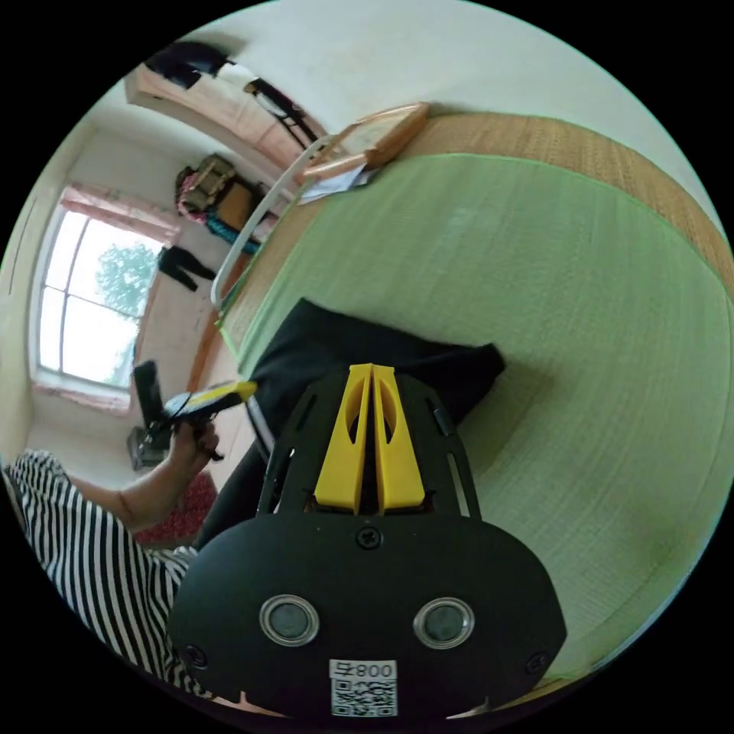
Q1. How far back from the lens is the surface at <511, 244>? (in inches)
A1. 8 in

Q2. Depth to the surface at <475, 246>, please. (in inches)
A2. 9 in

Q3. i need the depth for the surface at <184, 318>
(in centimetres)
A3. 193 cm

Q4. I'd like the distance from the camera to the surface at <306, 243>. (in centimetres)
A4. 45 cm

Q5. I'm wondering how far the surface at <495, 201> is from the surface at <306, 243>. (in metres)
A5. 0.41 m

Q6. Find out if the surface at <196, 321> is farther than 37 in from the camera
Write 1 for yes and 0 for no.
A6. 1

